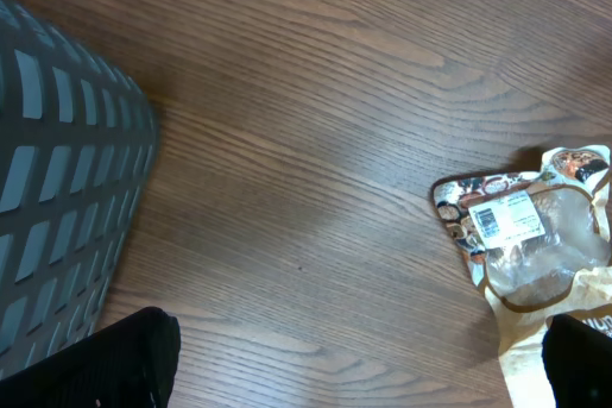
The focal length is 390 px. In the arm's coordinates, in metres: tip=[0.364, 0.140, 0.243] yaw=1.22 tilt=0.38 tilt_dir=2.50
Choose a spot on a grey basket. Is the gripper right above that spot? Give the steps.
Grey basket: at (67, 129)
Spot straight below the gripper: (326, 206)
Gap right in the picture ~ -0.115 m
Gap up in the picture ~ 0.054 m
Picture right, in the arm's axes = (cos(yaw), sin(yaw)) = (cos(1.22), sin(1.22)) = (0.344, 0.939)
Picture up, in the arm's axes = (-sin(yaw), cos(yaw)) = (-0.939, 0.344)
Move = gap right * picture right + gap up * picture up = -0.115 * (0.344, 0.939) + 0.054 * (-0.939, 0.344) = (-0.090, -0.089) m
Target = tip + move = (0.364, 0.140) + (-0.090, -0.089) = (0.274, 0.051) m
Length of the move = sqrt((-0.090)**2 + (-0.089)**2) = 0.127 m
Lined up (within 0.02 m)? 0.127 >= 0.02, so no
